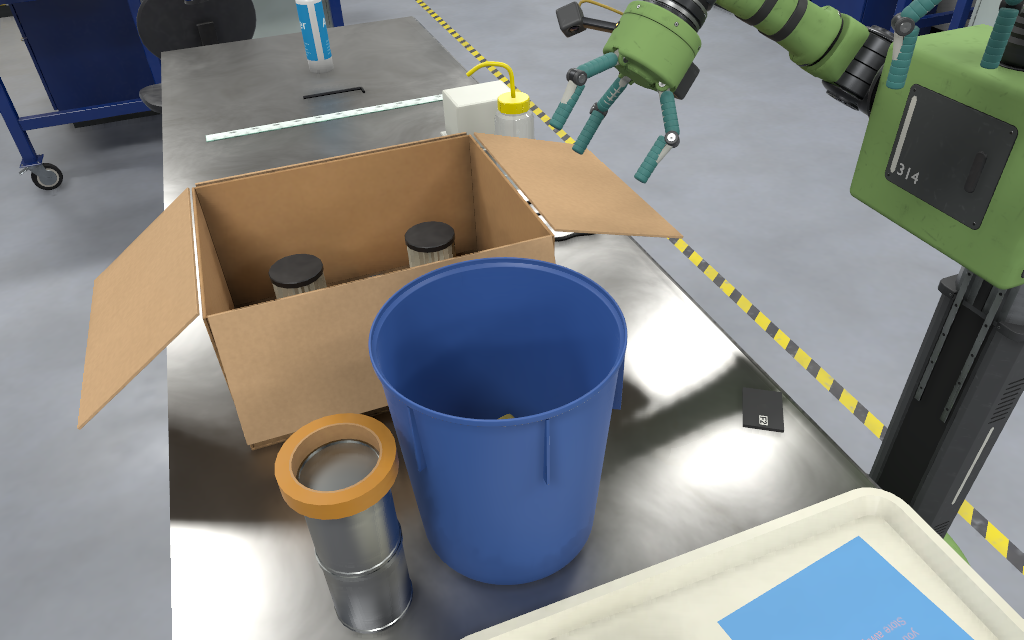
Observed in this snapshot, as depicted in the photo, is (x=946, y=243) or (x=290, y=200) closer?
(x=946, y=243)

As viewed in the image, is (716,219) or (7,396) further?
(716,219)

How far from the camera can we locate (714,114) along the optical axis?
153.23 inches

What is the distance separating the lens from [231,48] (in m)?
2.22

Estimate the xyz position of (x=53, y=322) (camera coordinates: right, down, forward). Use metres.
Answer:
(-1.649, 0.009, 2.657)

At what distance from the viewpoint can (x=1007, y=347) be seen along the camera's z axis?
1.12m

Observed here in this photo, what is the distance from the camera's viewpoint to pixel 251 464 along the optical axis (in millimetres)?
923

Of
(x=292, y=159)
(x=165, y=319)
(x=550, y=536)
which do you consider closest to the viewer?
(x=550, y=536)

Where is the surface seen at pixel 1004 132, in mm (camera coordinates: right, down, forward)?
(555, -211, 832)

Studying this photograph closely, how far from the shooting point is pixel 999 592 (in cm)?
170.9

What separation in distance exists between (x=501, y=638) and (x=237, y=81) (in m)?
1.76

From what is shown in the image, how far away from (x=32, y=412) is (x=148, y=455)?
0.48 metres

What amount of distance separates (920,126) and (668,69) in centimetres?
43.7

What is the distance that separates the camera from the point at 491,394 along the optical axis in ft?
2.89

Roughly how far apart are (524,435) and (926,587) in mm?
472

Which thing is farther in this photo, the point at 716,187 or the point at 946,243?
the point at 716,187

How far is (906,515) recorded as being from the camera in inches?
31.70

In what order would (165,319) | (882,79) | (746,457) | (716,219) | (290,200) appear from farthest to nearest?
1. (716,219)
2. (290,200)
3. (882,79)
4. (746,457)
5. (165,319)

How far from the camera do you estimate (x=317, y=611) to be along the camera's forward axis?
0.76 metres

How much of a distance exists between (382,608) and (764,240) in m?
2.54

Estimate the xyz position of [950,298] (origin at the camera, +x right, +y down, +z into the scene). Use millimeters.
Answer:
(702, -34, 1182)

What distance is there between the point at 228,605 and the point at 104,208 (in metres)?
3.07

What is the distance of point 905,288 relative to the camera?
2.64m
